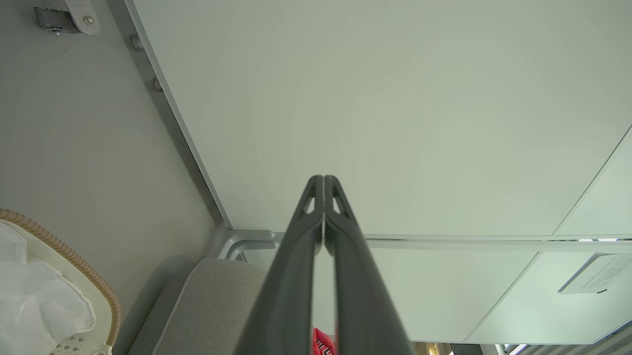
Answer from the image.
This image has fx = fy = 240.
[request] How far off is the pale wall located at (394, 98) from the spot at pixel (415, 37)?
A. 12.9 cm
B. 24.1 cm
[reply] A. 12.9 cm
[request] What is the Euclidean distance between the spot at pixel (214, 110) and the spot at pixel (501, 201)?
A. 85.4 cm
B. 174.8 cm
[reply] A. 85.4 cm
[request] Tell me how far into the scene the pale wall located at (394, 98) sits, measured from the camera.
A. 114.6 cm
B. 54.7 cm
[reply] B. 54.7 cm
